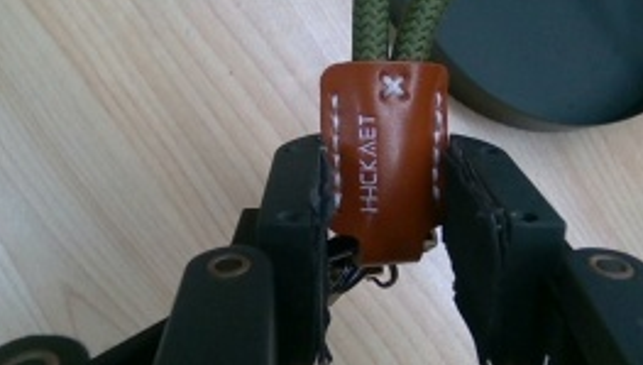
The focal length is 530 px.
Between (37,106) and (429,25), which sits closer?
(429,25)

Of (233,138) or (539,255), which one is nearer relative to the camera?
(539,255)

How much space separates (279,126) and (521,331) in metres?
0.173

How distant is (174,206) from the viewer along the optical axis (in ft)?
0.767

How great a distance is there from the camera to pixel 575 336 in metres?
0.066

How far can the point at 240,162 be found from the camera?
0.236 meters

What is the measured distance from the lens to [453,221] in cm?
9.3

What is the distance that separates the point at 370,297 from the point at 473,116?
95mm

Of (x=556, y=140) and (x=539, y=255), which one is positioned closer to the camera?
(x=539, y=255)

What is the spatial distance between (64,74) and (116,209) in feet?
0.207

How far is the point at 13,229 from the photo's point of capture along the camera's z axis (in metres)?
0.230

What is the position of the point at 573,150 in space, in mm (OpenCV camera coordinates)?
(119, -15, 244)

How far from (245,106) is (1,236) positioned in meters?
0.116

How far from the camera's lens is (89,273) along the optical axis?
23.1 centimetres

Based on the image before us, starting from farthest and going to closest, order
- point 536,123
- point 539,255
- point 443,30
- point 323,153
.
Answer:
point 443,30
point 536,123
point 323,153
point 539,255

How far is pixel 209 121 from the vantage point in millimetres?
235

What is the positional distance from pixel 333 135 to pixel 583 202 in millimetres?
192

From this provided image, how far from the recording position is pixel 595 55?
0.245 metres

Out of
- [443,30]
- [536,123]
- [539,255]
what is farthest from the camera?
[443,30]

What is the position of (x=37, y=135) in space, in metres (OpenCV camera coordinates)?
(-0.122, -0.020, 0.231)

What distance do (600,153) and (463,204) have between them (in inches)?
7.57

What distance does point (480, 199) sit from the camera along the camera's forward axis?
0.266 ft

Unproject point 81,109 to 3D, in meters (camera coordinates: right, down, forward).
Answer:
(-0.104, -0.032, 0.233)
